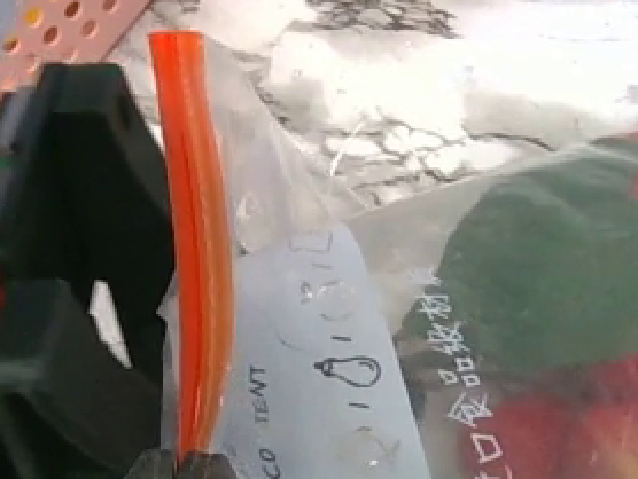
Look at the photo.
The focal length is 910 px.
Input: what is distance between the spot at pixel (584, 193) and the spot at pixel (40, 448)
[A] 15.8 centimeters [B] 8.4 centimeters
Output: A
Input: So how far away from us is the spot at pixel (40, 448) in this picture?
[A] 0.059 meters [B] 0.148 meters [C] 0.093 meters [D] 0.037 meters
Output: B
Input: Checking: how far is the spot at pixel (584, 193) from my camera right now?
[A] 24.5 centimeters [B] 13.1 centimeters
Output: A
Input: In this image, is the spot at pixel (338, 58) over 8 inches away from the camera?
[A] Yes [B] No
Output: A
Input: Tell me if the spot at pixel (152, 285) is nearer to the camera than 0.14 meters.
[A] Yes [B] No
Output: B
